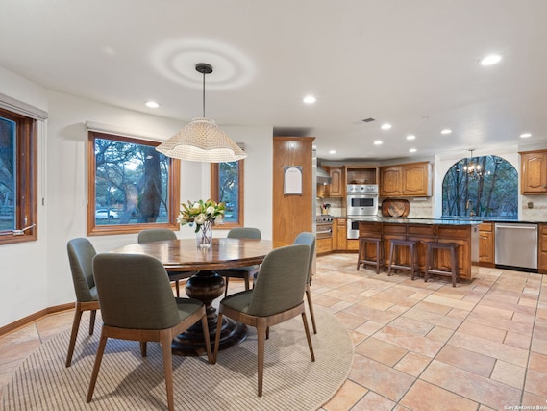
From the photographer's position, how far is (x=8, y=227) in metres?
2.75

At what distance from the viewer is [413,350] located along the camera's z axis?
2210 millimetres

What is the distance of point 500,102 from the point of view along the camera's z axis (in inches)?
125

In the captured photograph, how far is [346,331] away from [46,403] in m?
2.15

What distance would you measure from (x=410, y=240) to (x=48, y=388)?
4.53 m

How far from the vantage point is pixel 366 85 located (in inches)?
110

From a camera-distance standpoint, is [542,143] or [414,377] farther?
[542,143]

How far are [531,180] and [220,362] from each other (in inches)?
239

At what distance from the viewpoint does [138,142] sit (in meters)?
3.80

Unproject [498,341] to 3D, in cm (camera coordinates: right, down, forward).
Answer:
(189, 114, 236)

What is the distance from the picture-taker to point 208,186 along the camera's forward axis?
4.30m

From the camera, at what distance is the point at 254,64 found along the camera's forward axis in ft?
7.92

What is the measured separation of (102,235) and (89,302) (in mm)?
1622

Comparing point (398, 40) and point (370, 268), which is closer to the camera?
point (398, 40)

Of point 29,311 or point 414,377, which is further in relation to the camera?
point 29,311

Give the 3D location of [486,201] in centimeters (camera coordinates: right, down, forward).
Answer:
(453, -8, 597)

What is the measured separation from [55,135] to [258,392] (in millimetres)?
3218

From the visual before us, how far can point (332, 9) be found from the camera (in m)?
1.70

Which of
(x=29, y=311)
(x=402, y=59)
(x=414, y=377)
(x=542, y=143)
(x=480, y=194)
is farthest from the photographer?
(x=480, y=194)

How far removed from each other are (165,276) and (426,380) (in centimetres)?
176

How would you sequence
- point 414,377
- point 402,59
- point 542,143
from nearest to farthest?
point 414,377 → point 402,59 → point 542,143

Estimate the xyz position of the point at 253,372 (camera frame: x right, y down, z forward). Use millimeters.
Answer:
(-136, 1135, 1950)

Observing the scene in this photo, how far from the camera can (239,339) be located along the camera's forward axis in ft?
7.88
